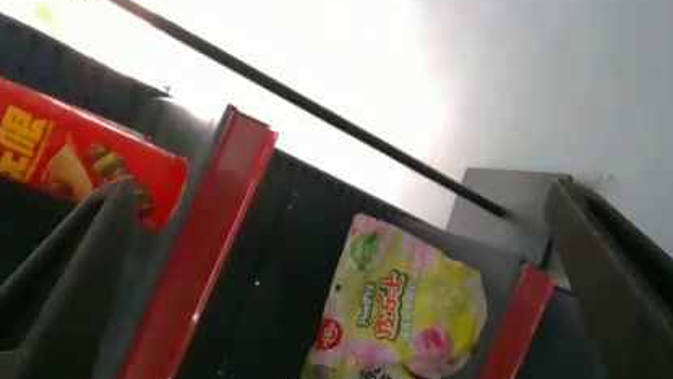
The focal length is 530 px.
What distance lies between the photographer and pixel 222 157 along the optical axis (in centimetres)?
40.9

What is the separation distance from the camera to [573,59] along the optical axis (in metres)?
1.423

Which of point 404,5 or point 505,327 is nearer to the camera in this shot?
point 505,327

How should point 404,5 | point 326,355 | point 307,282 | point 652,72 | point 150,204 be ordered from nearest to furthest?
1. point 150,204
2. point 326,355
3. point 307,282
4. point 652,72
5. point 404,5

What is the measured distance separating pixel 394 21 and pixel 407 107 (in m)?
0.324

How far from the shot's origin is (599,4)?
56.70 inches

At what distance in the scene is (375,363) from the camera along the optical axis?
0.603m

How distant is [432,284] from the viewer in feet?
2.075

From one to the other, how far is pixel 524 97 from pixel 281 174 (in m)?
0.923

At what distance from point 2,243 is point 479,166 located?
118.6 centimetres

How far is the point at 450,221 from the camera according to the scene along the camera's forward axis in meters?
1.424

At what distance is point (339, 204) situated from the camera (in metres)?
0.854

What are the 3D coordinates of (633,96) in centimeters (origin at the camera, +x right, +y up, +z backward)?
(67.1, 20.9, -127.8)

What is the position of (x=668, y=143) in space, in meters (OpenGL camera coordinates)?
(0.693, 0.095, -1.179)

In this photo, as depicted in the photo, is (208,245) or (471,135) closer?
(208,245)

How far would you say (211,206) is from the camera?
40.7cm

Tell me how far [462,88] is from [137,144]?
1.374 meters

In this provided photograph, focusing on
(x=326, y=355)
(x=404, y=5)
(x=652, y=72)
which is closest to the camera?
(x=326, y=355)

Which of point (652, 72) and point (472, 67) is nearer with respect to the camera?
point (652, 72)

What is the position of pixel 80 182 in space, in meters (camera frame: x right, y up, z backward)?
(-0.185, 0.005, -0.377)

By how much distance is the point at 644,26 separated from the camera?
4.369 feet

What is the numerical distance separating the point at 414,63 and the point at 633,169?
78.5cm

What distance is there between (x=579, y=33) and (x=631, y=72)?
20.0 centimetres
